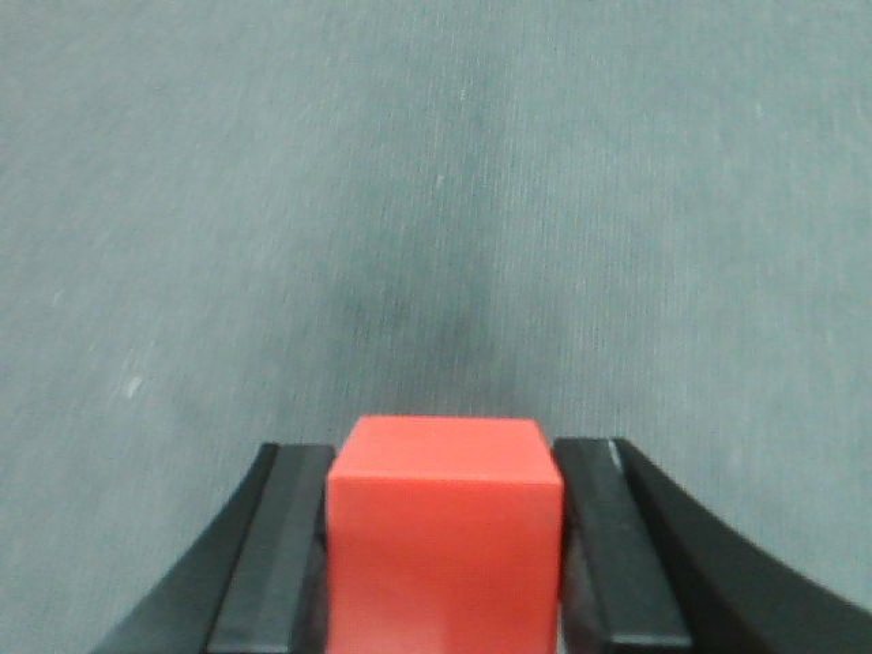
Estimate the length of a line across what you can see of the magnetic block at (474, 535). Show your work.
Actual span ≈ 3.3 cm
Opposite edges: (327, 535), (560, 535)
Span in pixels = 560 - 327 = 233 px
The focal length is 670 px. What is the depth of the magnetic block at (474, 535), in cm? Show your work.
Depth = focal length * actual span / span in pixels = 670 * 3.3 / 233 = 9.5 cm
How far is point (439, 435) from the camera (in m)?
0.11
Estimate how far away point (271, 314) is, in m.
0.27
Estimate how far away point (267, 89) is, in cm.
28.9
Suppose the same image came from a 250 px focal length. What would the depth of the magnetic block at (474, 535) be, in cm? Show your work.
Depth = focal length * actual span / span in pixels = 250 * 3.3 / 233 = 3.5 cm
